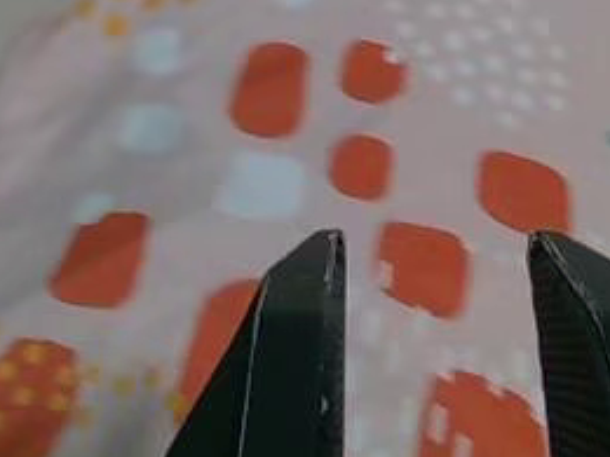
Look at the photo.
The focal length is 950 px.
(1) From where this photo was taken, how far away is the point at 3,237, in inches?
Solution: 10.9 inches from the camera.
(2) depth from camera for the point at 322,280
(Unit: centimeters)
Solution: I'd say 9.9 centimeters.
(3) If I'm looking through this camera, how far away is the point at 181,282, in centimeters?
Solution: It's 25.6 centimeters away.
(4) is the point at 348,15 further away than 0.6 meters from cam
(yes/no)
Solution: No
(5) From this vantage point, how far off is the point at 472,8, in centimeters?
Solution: Maybe 32.6 centimeters.
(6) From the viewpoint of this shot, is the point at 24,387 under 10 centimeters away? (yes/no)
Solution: No
